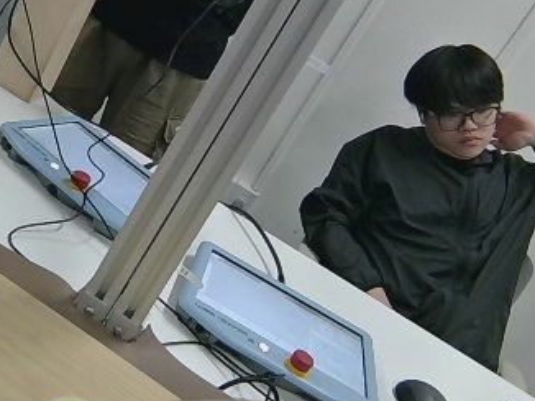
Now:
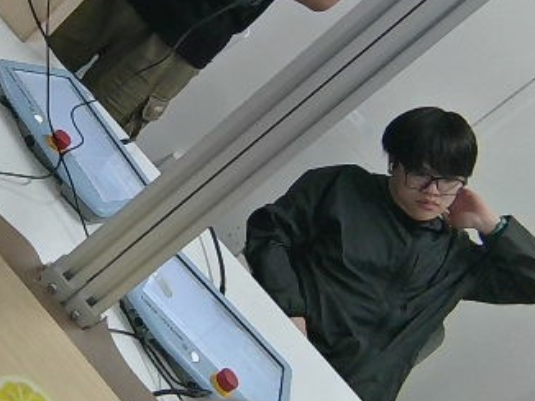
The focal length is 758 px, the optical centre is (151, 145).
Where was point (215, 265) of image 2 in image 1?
[269, 257]
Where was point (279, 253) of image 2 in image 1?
[339, 232]
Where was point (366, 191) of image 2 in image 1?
[407, 147]
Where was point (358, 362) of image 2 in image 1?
[447, 313]
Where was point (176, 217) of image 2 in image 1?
[181, 209]
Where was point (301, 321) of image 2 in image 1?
[379, 291]
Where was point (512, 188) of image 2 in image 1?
out of view
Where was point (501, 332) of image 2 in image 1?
out of view
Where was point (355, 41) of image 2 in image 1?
out of view
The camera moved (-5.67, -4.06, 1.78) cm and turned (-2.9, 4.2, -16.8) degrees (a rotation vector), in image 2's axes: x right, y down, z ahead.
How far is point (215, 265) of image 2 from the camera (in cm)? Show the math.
In image 1: (269, 257)
Lens distortion: small
Without the rotation = (269, 257) rotated by (2.9, -4.2, 16.8) degrees = (182, 239)
Shift in x = 182 - 215 = -33 px
Pixels from centre = 182 - 151 = 31 px
Depth = (focal length · move right - pixels from centre · move ahead) / shift = (758 · (-5.67) - 31 · 1.78) / (-33) = (-4297.86 - 55.18) / (-33) = -4353.04 / (-33) = 131.9 cm
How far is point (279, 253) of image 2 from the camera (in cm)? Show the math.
In image 1: (339, 232)
Lens distortion: small
Without the rotation = (339, 232) rotated by (2.9, -4.2, 16.8) degrees = (254, 234)
Shift in x = 254 - 279 = -25 px
Pixels from centre = 254 - 151 = 103 px
Depth = (focal length · move right - pixels from centre · move ahead) / shift = (758 · (-5.67) - 103 · 1.78) / (-25) = (-4297.86 - 183.34) / (-25) = -4481.2 / (-25) = 179.2 cm
